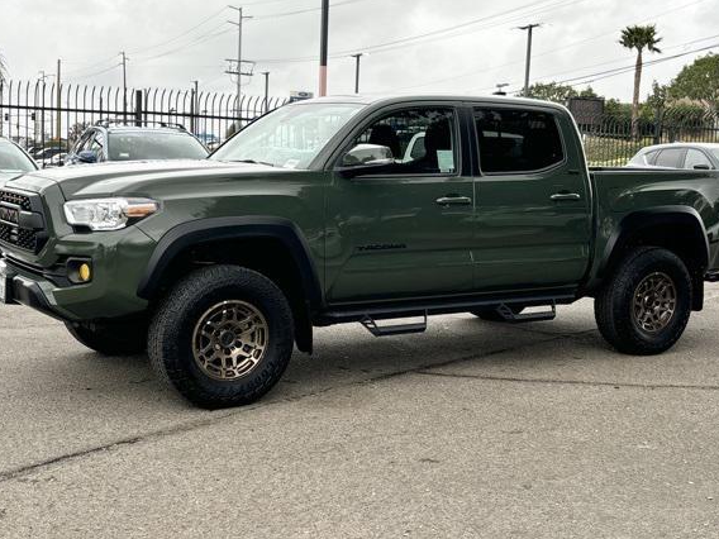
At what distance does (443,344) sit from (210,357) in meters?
2.54

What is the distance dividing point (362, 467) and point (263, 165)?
227cm

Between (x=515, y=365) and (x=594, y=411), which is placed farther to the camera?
(x=515, y=365)

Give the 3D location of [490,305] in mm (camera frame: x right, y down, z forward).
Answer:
(878, 242, 6321)

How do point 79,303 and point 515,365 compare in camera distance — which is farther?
point 515,365

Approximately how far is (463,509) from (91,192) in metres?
2.64

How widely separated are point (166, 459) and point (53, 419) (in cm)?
98

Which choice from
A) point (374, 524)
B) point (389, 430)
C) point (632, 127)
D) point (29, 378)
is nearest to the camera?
point (374, 524)

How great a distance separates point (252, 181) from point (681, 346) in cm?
393

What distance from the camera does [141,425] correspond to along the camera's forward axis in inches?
198

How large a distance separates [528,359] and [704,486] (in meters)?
2.66

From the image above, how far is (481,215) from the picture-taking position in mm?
6132

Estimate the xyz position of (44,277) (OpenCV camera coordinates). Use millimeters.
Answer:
(-1770, 46, 5339)

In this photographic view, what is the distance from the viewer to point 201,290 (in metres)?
5.18

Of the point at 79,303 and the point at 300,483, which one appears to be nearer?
the point at 300,483

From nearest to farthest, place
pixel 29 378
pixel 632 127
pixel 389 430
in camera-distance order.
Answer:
1. pixel 389 430
2. pixel 29 378
3. pixel 632 127

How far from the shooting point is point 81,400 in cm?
552

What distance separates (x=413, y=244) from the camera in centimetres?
588

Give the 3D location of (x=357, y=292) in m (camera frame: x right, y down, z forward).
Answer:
(-0.01, 0.14, 5.76)

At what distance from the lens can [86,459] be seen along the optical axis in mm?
4476

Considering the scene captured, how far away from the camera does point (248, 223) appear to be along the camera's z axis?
5.30 metres

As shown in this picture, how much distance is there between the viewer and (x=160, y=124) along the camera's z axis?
17718 mm

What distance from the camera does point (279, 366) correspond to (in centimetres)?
547
